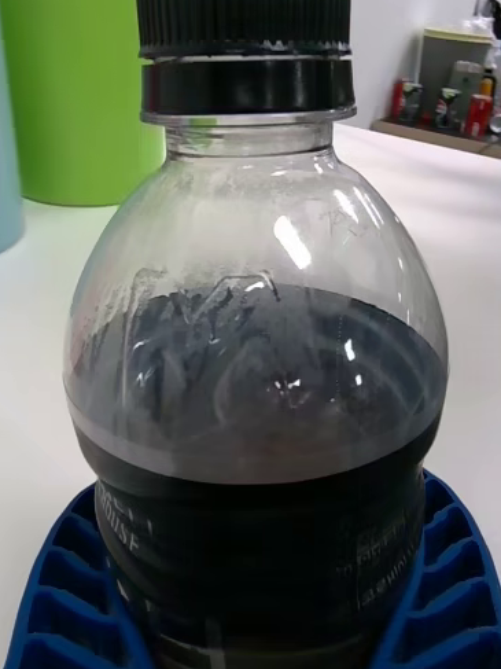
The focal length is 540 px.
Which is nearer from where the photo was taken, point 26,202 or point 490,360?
point 490,360

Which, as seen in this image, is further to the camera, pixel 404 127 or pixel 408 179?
pixel 404 127

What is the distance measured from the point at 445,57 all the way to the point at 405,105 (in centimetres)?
17.3

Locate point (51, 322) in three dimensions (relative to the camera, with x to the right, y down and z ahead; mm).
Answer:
(-121, -8, 333)

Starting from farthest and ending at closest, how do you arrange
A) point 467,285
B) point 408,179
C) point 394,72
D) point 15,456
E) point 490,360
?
point 394,72 > point 408,179 > point 467,285 > point 490,360 > point 15,456

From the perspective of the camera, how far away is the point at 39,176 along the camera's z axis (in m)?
0.476

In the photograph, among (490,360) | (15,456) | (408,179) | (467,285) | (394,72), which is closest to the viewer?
(15,456)

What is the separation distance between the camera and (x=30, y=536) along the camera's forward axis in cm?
20.6

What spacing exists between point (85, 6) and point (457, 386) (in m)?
0.384

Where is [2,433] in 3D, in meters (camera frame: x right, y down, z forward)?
(-0.113, 0.045, 0.251)

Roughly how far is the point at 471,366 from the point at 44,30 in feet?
1.291

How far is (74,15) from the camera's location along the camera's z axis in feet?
1.319

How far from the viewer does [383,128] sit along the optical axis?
1505 millimetres

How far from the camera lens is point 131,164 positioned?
490 millimetres

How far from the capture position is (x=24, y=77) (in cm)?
42.6

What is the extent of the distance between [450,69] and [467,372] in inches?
58.60

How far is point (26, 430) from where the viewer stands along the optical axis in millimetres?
253

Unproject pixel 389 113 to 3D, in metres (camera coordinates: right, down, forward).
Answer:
(0.407, -0.650, 1.536)

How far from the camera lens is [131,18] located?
42.5 cm

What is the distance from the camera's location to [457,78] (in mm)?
1473

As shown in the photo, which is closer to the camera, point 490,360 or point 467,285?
point 490,360

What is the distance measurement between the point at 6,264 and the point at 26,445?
194mm

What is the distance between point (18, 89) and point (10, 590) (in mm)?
392
